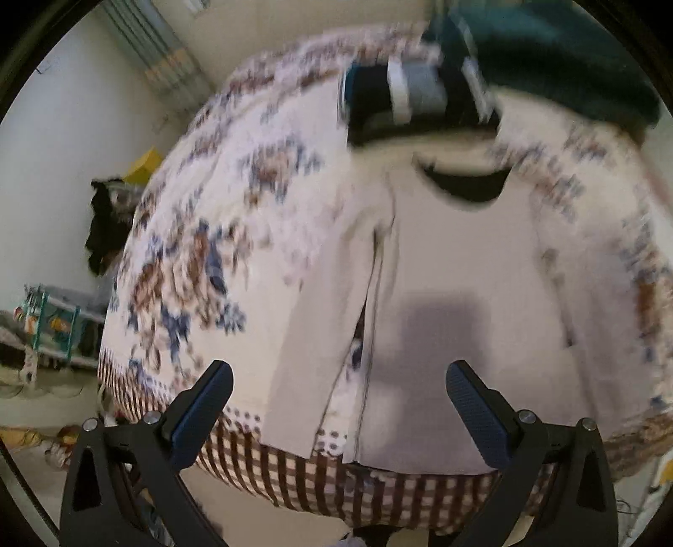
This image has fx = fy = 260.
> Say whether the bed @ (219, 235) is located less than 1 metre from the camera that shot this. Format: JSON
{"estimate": true}
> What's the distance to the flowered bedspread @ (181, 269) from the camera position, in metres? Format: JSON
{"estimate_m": 0.531}
